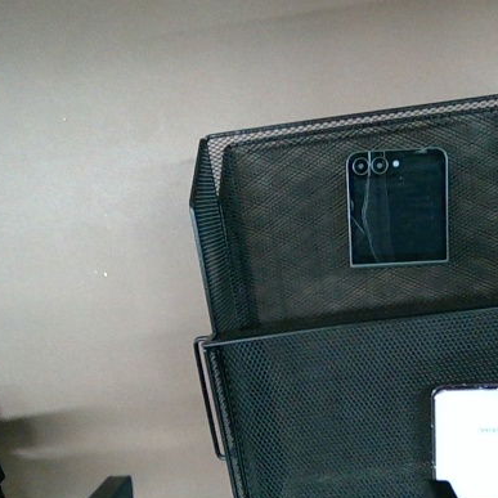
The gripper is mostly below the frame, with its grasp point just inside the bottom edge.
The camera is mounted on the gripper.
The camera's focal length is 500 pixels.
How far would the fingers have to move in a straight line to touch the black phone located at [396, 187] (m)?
approximately 0.251 metres
